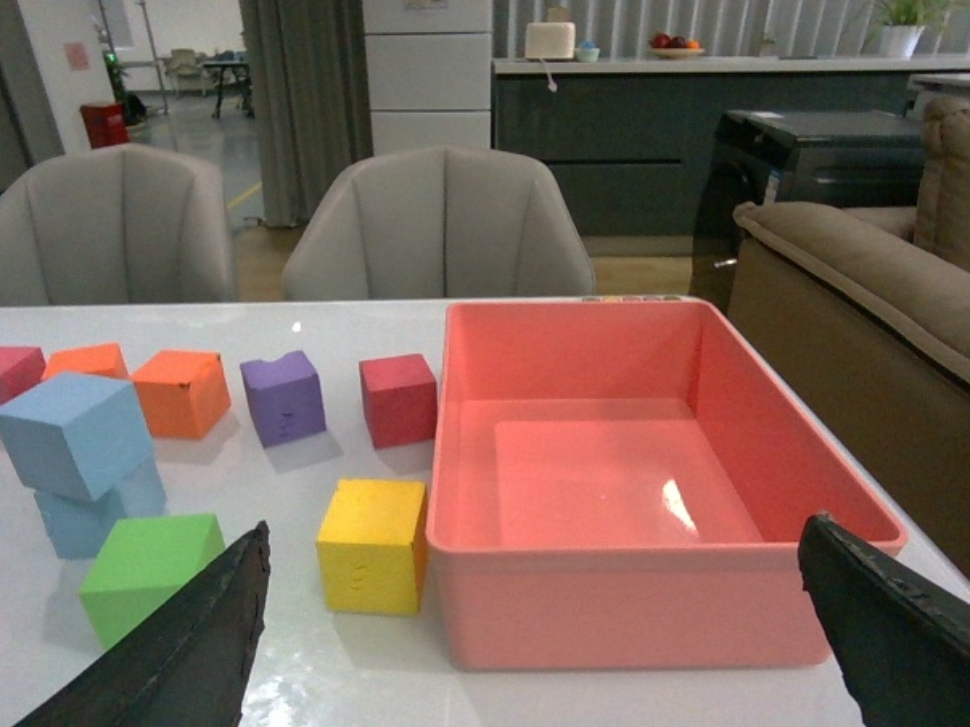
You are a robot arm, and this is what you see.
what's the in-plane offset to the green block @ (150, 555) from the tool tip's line Left: 19.0 centimetres, down: 20.3 centimetres
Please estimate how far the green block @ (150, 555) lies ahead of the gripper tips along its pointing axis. Approx. 20.3 centimetres
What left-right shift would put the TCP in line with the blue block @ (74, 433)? Left: 25.1 centimetres
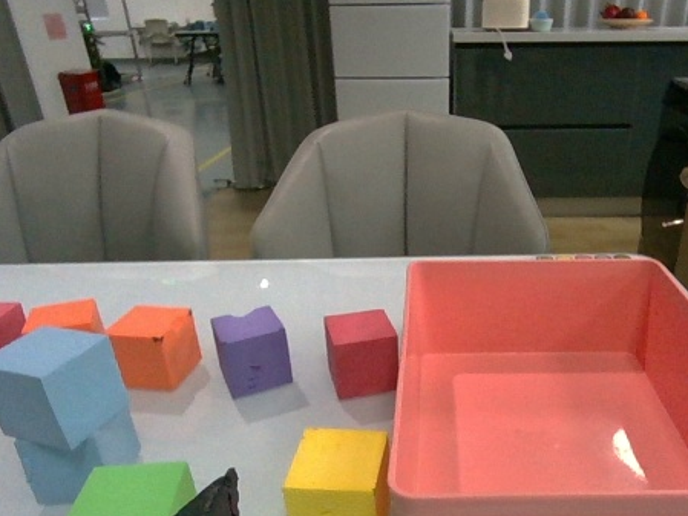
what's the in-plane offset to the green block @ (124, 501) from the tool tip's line Left: 19.0 centimetres, down: 20.3 centimetres
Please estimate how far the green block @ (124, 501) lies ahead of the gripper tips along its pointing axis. Approx. 20.3 centimetres
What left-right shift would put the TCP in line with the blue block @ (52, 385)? Left: 25.1 centimetres
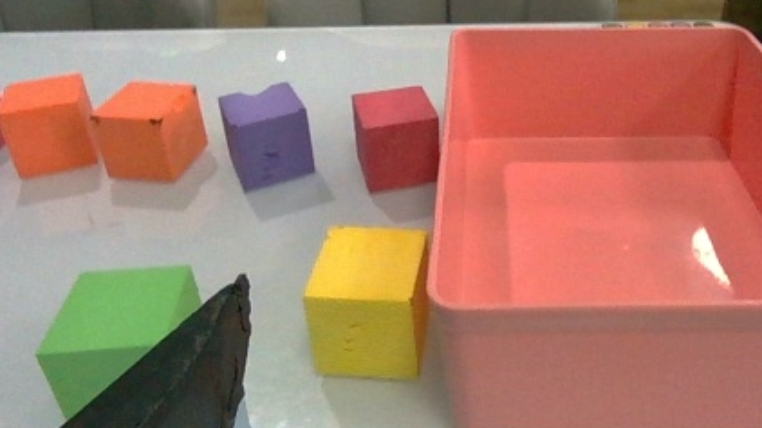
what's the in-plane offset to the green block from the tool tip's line Left: 18.9 centimetres, down: 20.2 centimetres
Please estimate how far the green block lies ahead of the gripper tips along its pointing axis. Approx. 20.2 centimetres
